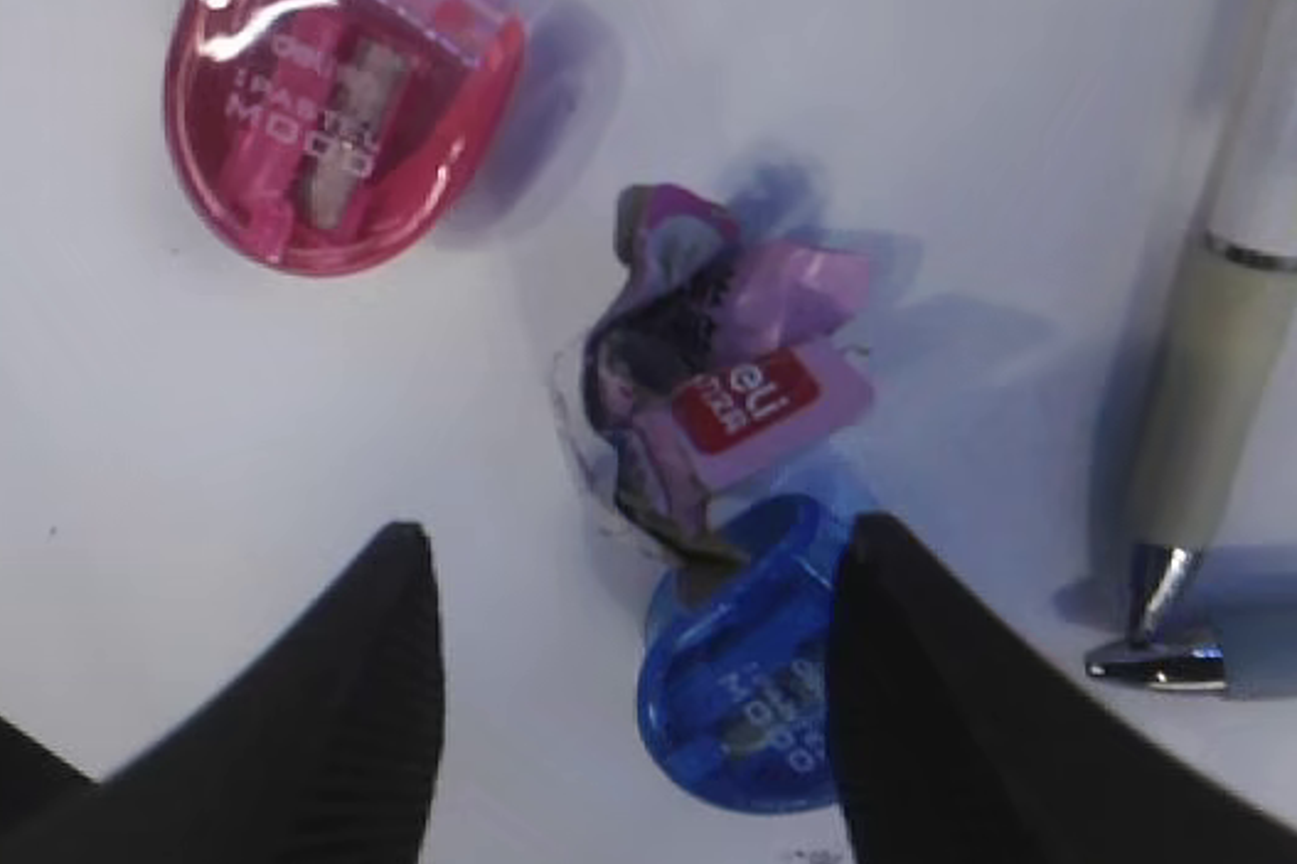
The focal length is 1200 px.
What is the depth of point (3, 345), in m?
0.175
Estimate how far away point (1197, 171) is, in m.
0.148
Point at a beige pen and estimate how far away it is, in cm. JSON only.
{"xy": [1285, 198], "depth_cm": 13.9}
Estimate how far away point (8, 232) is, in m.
0.169
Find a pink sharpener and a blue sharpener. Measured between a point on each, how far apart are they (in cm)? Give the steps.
Pink sharpener: pixel (338, 89), depth ≈ 13.8 cm
Blue sharpener: pixel (751, 663), depth ≈ 15.6 cm
Difference in the image plane ≈ 8.6 cm
Depth difference = 15.6 − 13.8 = 1.8 cm
Straight-line distance = √(difference in the image plane² + depth difference²) = √(8.6² + 1.8²) = 8.8 cm
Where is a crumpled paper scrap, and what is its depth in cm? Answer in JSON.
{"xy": [695, 387], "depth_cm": 13.5}
